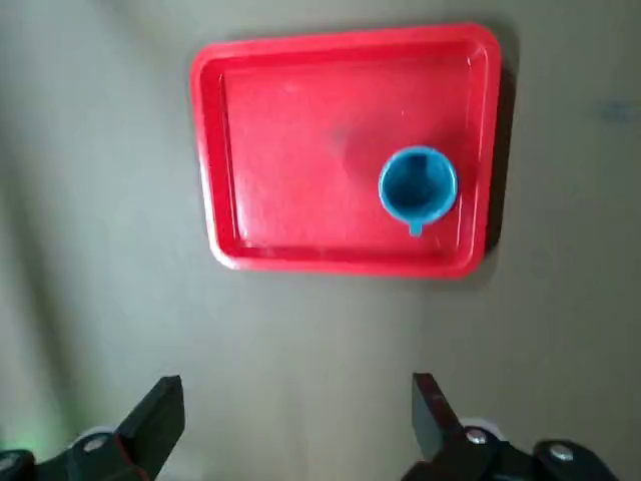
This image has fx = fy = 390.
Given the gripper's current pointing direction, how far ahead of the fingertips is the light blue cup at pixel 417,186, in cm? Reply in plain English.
The fingertips would draw even with the light blue cup at pixel 417,186 after a forward move of 30.2 cm.
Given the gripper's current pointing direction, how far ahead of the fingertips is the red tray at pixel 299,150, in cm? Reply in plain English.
The fingertips would draw even with the red tray at pixel 299,150 after a forward move of 32.6 cm.
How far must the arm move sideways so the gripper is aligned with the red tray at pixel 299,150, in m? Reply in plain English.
The lateral shift required before the jaws line up with the red tray at pixel 299,150 is 0.019 m to the left.
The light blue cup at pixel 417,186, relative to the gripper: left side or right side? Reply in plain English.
Relative to the end effector, the light blue cup at pixel 417,186 falls on the right.
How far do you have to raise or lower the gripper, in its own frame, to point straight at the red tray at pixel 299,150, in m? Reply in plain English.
The TCP, moving up or down in the gripper frame to center on the red tray at pixel 299,150, needs to go 0.127 m up.
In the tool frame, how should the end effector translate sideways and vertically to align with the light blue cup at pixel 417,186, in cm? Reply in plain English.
To line the gripper up with the light blue cup at pixel 417,186 in its own frame, it should move 11.7 cm to the right and 8.4 cm up.
